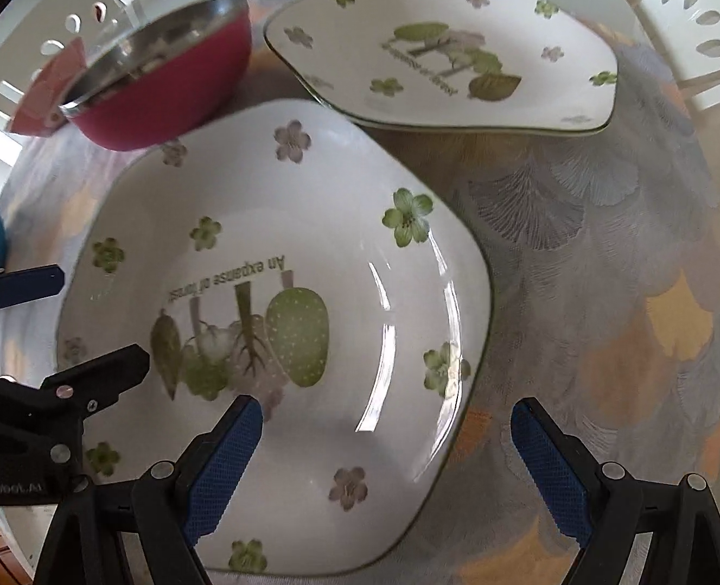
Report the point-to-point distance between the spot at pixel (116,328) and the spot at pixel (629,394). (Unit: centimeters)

About 23.8 cm

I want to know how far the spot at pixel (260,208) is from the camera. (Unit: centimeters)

About 13.6 cm

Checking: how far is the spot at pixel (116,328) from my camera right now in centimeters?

About 13.0 cm

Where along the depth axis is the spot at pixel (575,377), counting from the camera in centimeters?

About 11.1 cm

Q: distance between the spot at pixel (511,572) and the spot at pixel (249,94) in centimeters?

About 28.1 cm

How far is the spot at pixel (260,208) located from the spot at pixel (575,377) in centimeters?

About 14.9 cm

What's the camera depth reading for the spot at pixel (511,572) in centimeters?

About 9.6 cm

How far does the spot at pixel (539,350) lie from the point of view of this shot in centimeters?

About 11.6 cm

